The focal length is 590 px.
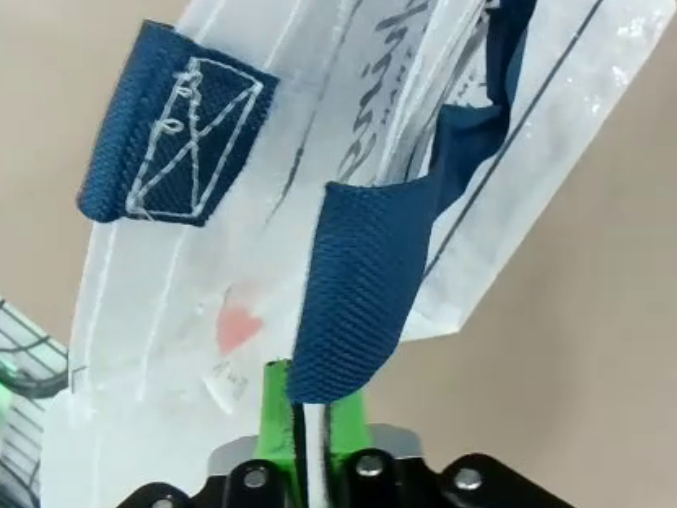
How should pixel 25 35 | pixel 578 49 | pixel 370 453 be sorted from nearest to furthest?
pixel 370 453 < pixel 578 49 < pixel 25 35

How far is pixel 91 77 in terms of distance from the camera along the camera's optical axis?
0.379 metres

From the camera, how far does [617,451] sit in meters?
0.362

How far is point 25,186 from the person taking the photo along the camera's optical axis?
0.406 metres

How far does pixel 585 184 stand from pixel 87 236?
342mm

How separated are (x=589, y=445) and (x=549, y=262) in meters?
0.135

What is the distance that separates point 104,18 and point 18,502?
2.062 feet

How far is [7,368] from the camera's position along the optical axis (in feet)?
2.030

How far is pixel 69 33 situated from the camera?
373 millimetres

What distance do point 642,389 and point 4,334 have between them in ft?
2.131

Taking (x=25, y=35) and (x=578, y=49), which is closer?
(x=578, y=49)

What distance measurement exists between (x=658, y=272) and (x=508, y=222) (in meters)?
0.103

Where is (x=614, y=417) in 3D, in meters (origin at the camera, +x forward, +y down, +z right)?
(0.357, 0.111, 0.185)

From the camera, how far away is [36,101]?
389mm

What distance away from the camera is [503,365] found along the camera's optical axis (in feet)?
1.212

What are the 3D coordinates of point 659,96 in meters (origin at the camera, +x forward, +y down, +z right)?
(0.309, -0.096, 0.191)

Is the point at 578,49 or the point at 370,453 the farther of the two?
the point at 578,49

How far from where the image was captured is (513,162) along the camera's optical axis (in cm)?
33.0

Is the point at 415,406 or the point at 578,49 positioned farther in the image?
the point at 415,406

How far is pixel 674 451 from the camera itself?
13.83 inches

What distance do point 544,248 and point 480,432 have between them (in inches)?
5.32

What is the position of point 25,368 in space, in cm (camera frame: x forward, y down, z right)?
(61.4, 13.1, -36.9)

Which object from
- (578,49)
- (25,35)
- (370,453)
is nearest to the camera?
(370,453)
